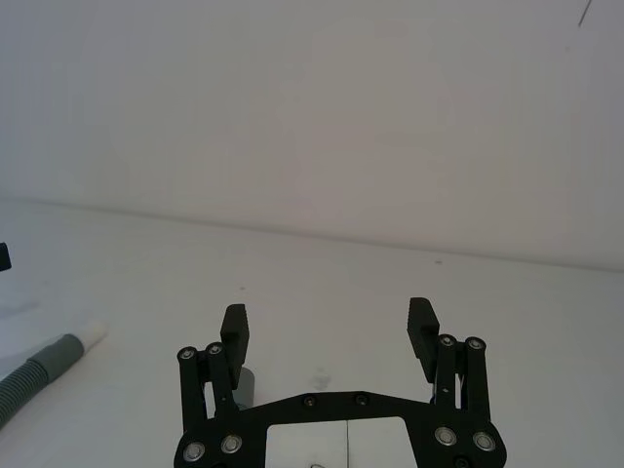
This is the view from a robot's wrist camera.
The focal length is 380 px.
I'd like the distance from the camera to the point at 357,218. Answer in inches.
23.3 in
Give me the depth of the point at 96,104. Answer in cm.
55.5 cm
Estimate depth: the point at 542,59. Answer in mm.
450 mm
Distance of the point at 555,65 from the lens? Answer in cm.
45.1 cm
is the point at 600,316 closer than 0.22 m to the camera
nope
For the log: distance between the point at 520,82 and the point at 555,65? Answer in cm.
4.0 cm
